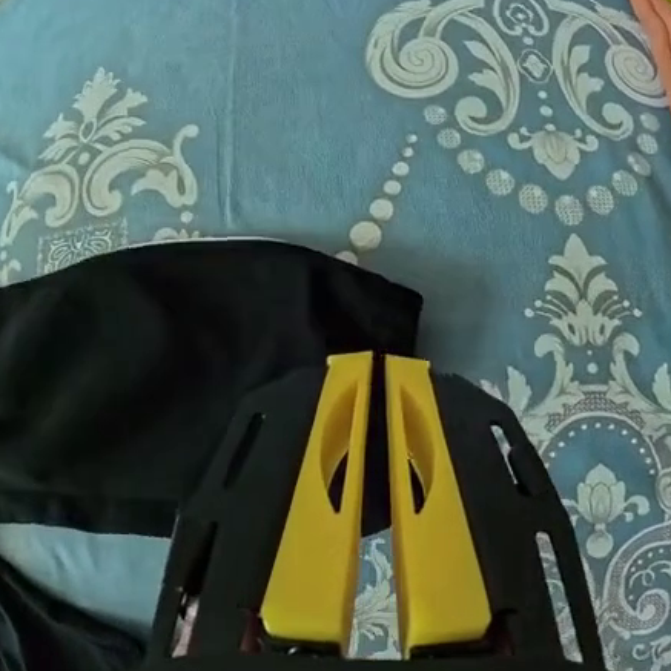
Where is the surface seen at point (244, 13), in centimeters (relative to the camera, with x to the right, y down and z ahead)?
(-7.7, -25.5, 28.8)

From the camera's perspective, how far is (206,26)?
295 millimetres

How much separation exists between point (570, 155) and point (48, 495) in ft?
1.41

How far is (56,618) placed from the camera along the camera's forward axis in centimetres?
26.5

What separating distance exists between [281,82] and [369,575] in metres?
0.33

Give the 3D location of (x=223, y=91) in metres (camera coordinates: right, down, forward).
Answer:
(-0.084, -0.177, 0.284)

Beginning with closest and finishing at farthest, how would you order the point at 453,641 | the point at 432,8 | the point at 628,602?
the point at 453,641 → the point at 628,602 → the point at 432,8

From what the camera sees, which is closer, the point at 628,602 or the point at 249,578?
the point at 249,578

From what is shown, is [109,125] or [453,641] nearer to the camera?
[453,641]

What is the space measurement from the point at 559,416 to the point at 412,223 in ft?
0.45

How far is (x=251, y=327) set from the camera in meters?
0.25

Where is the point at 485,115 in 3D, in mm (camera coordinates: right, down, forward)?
(89, -138, 238)

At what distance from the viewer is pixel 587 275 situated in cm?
21.5

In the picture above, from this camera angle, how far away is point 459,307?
230 mm

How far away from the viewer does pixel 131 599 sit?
262 mm

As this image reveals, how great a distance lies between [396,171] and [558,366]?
0.481ft

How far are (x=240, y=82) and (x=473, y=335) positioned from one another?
24.0cm

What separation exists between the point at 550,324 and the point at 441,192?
0.322 feet

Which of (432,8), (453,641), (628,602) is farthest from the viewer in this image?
(432,8)

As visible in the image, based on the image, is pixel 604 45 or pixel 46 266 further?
pixel 46 266

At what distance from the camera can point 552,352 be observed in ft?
0.70

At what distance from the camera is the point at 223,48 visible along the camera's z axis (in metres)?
0.29

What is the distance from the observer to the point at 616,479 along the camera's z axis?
0.645 feet
